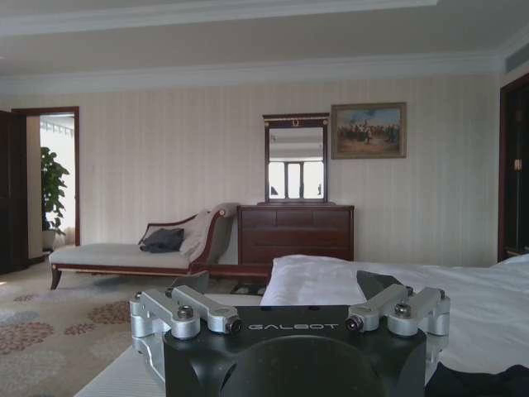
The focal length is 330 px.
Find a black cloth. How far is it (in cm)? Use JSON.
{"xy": [166, 240], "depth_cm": 334.7}
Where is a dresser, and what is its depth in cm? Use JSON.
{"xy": [274, 231], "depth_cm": 327.8}
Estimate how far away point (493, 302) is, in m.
1.039
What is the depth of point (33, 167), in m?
4.418
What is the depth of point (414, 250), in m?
3.566
